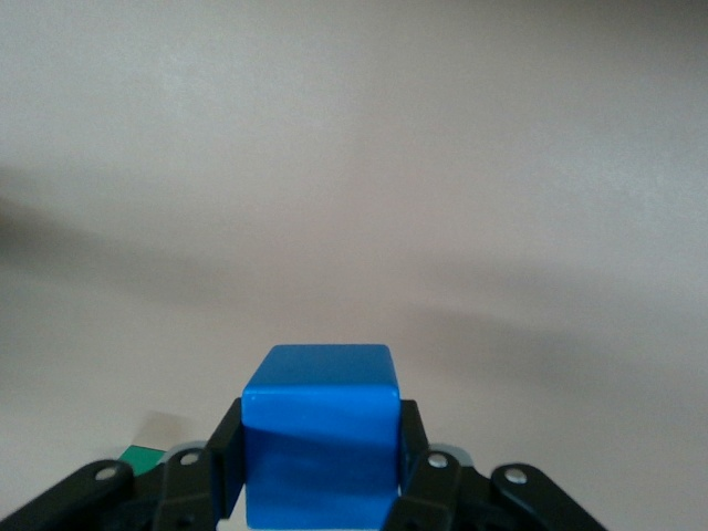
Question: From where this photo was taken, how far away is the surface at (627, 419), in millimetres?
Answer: 473 mm

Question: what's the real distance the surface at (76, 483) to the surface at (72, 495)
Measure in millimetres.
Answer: 5 mm

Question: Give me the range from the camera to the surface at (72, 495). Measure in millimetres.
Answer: 100 mm

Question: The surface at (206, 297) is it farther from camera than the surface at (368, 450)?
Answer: yes

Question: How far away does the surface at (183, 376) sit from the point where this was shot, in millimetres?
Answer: 492 mm

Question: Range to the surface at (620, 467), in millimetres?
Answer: 487 mm

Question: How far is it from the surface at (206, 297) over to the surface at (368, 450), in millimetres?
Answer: 377 mm

